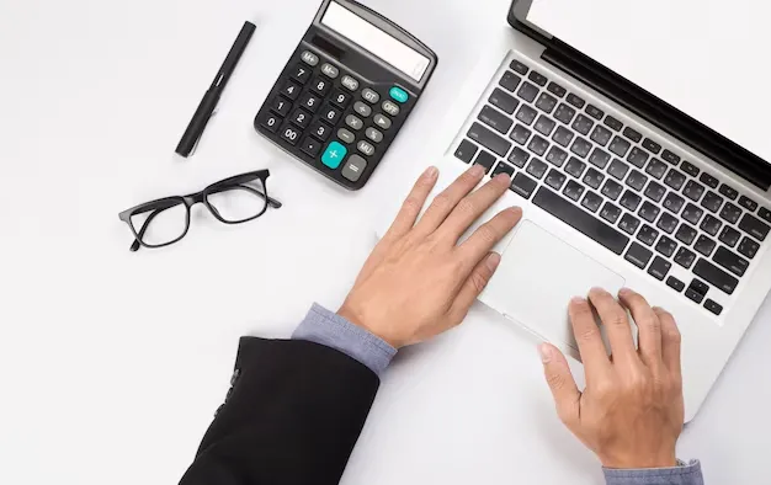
[request] Estimate the distance from the camera to the laptop key seen at column 580, row 220. I need it in metres.
[reply] 1.022m.
[request] Determine whether the black pen is positioned at a distance of less than 0.61m from the camera. True or false?
[reply] False.
[request] Would you say the black keyboard key seen at column 716, row 276 sits under 1.5m away from the camera? True or false?
[reply] True.
[request] What depth does the camera see the eyeglasses at? I need it in metres.
[reply] 1.079m.
[request] Estimate, in the real 3D scene, the distance from the spot at column 104, row 35 to the eyeglasses seen at column 214, row 197. I need it in metres.
[reply] 0.191m.
